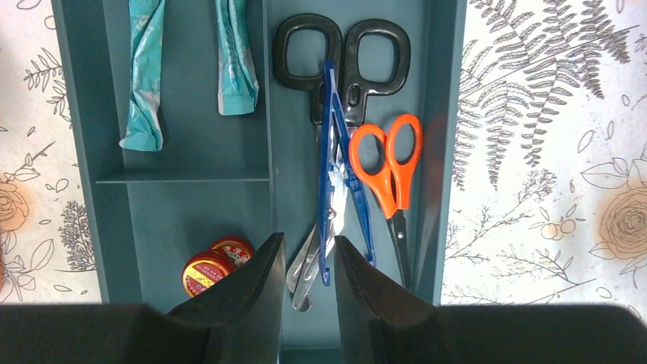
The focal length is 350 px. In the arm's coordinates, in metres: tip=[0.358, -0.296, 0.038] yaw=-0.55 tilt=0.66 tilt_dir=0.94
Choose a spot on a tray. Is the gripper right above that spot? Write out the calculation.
Tray: at (197, 210)
Where the gripper would land: (307, 221)
Offset right in the image ≈ -0.056 m
Offset up in the image ≈ 0.007 m
Image right, in the arm's axes = (cos(yaw), sin(yaw)) = (cos(-0.55), sin(-0.55)) = (0.853, -0.523)
Image up, in the arm's axes = (-sin(yaw), cos(yaw)) = (0.523, 0.853)
Move = offset right · image right + offset up · image up = -0.056 · (0.853, -0.523) + 0.007 · (0.523, 0.853) = (-0.044, 0.035) m
New position = tip + move = (0.358, -0.296) + (-0.044, 0.035) = (0.314, -0.261) m
Length of the move = √((-0.044)² + 0.035²) = 0.056 m
Lined up (within 0.02 m)? 0.056 ≥ 0.02, so no
